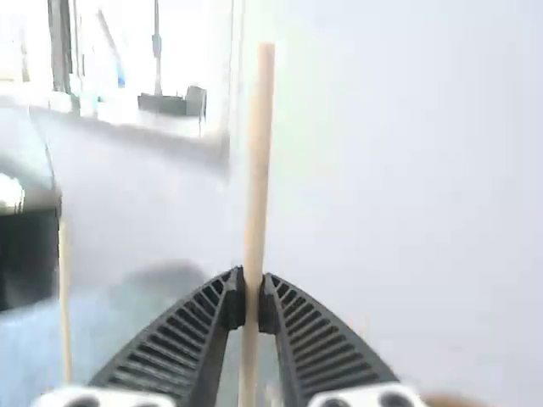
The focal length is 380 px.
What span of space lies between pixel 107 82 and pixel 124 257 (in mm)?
402

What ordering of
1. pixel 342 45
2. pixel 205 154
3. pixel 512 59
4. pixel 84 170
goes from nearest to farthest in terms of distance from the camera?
pixel 512 59 < pixel 342 45 < pixel 205 154 < pixel 84 170

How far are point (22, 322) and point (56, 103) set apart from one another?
2.145 ft

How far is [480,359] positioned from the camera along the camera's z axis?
1.397 feet

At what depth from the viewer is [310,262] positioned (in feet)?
1.841

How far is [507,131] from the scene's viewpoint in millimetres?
383

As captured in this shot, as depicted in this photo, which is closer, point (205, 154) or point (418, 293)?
point (418, 293)

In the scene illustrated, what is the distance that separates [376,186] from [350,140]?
6.8 cm

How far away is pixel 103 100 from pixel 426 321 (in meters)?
0.792

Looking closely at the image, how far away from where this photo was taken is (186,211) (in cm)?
75.3

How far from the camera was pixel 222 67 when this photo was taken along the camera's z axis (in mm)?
626

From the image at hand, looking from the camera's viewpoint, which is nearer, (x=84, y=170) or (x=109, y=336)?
(x=109, y=336)

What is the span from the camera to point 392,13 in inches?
16.85

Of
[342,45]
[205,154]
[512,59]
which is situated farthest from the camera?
[205,154]

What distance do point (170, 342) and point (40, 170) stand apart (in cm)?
121.1

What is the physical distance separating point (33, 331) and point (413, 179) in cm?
55.6

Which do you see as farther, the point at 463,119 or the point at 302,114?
the point at 302,114

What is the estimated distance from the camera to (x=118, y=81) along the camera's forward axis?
2.725ft

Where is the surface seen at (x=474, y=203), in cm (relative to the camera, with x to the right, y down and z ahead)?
(22.0, 0.2, 41.3)

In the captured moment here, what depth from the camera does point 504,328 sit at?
1.350ft

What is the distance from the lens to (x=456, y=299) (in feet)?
1.437

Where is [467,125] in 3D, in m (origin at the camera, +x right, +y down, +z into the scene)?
(0.208, -0.080, 0.406)

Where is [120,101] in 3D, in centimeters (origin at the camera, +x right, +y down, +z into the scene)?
(-31.9, -21.7, 83.6)
